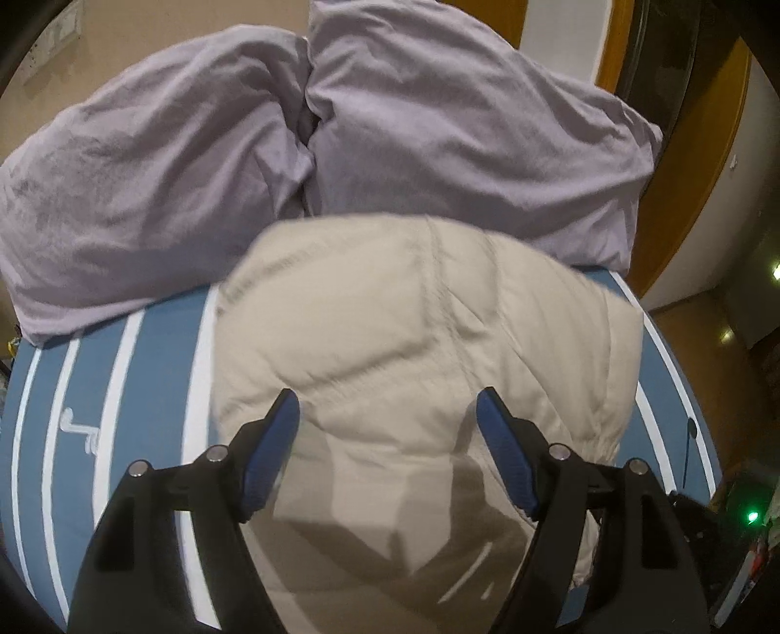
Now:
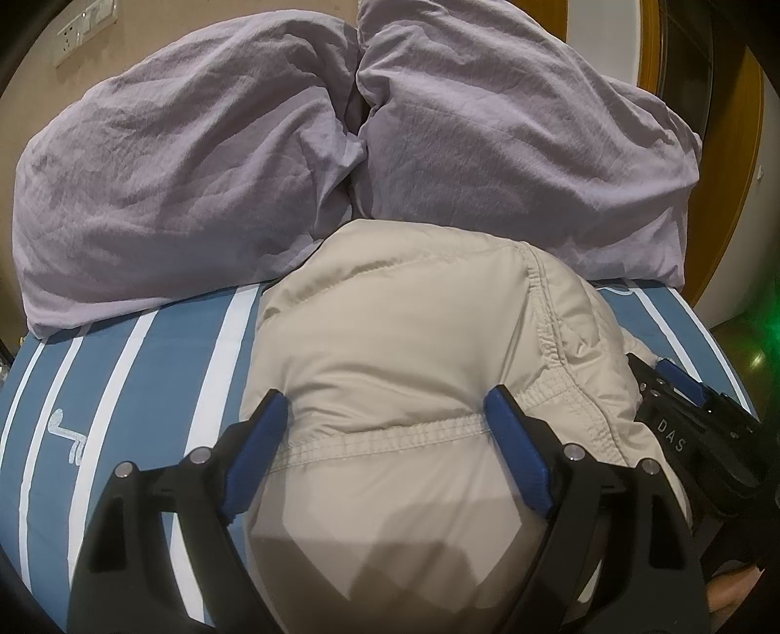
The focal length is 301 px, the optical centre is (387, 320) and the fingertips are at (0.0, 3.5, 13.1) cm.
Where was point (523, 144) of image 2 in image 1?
[452, 157]
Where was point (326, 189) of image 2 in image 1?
[281, 200]
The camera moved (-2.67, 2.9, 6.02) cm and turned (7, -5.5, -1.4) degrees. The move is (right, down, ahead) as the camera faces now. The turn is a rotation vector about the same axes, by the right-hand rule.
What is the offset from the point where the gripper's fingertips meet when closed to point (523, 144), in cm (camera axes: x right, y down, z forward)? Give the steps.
Match in image 1: (452, 157)
Lens distortion: too large to triangulate
Estimated depth ≈ 21.9 cm
Right of the camera ≈ 12.3 cm
Down from the camera ≈ -16.0 cm
From the fingertips = (right, down, depth) − fingertips = (12.3, -16.0, 21.9) − (0.0, 3.5, 13.1) = (12.3, -19.5, 8.8) cm
Between the fingers? no
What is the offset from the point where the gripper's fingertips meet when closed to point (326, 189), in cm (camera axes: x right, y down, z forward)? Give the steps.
Match in image 1: (281, 200)
Lens distortion: noticeable, but triangulation still works here
Corrected for the turn = (281, 200) rotated by (-7, 5.5, 1.4) degrees = (318, 241)
Shift in y = 241 − 189 = 52 px
Pixels from centre = 241 − 320 = -79 px
Depth = (focal length × move down − pixels from centre × move ahead) / shift = (301 × 2.9 − (-79) × 6.02) / 52 = (872.9 − (-475.58)) / 52 = 1348.48 / 52 = 25.9 cm
Right of the camera ≈ -5.8 cm
Down from the camera ≈ -12.3 cm
From the fingertips = (right, down, depth) − fingertips = (-5.8, -12.3, 25.9) − (0.0, 3.5, 13.1) = (-5.8, -15.8, 12.8) cm
Between the fingers? no
